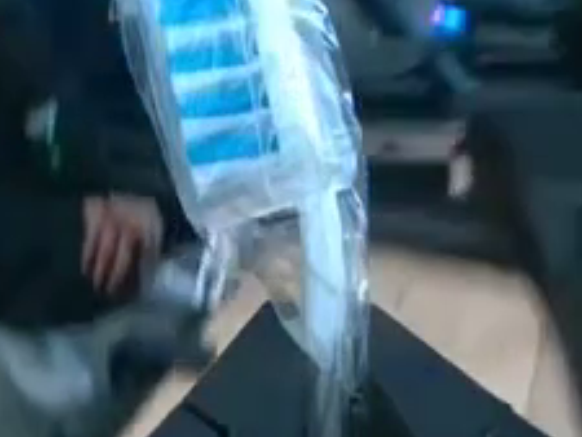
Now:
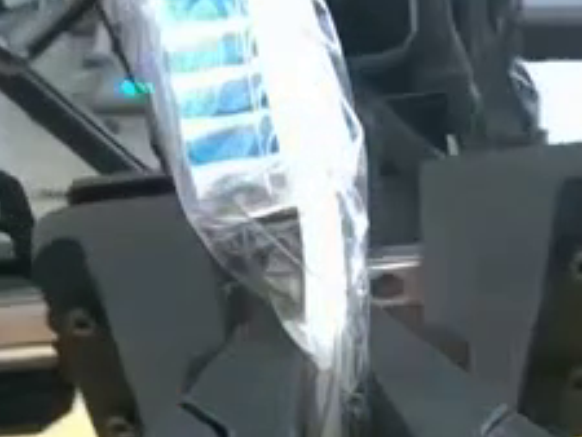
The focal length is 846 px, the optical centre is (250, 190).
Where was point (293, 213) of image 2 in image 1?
moved
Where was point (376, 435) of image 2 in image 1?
on the gripper
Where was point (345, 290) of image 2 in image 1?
moved
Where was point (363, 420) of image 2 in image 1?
on the gripper
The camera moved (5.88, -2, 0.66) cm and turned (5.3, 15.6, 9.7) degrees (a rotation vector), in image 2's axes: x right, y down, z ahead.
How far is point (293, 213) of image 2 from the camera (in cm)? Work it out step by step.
In image 1: it moved, so can't triangulate
Depth by eye ≈ 9.9 cm
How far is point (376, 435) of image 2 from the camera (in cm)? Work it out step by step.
In image 1: it moves with the camera, so can't triangulate
Depth by eye ≈ 8.1 cm
